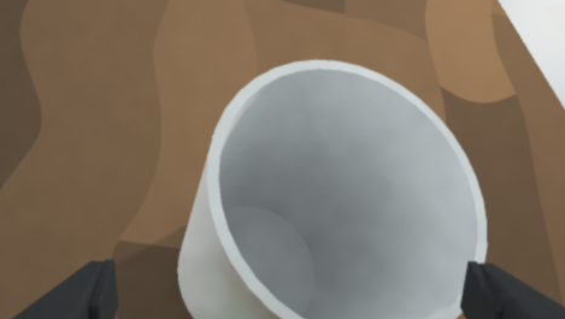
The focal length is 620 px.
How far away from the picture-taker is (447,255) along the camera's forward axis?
180mm

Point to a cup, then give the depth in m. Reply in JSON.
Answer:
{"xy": [330, 217], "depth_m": 0.232}

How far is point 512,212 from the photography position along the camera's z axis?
0.298m

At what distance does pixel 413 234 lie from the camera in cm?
19.7

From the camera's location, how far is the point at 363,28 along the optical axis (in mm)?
313

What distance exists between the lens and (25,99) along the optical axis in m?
0.233
